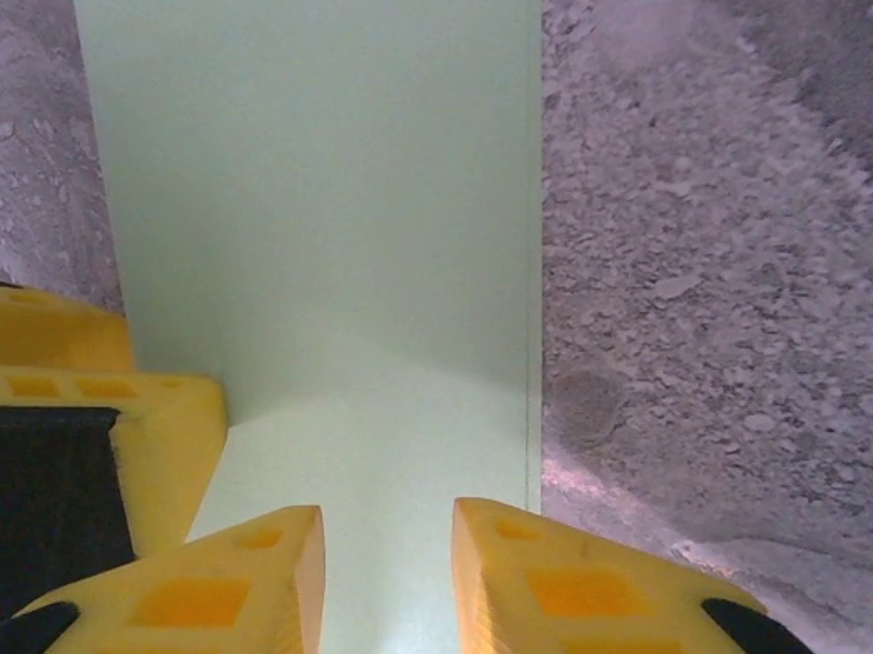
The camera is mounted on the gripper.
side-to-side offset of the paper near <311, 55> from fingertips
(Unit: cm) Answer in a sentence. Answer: To be in line with the paper near <311, 55>, the fingertips should slide 1.3 cm to the left.
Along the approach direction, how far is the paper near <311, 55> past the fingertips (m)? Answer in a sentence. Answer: The forward offset of the paper near <311, 55> from the gripper's fingertips along the tool axis is 0.051 m.
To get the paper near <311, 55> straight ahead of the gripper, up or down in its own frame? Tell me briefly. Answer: Go up.
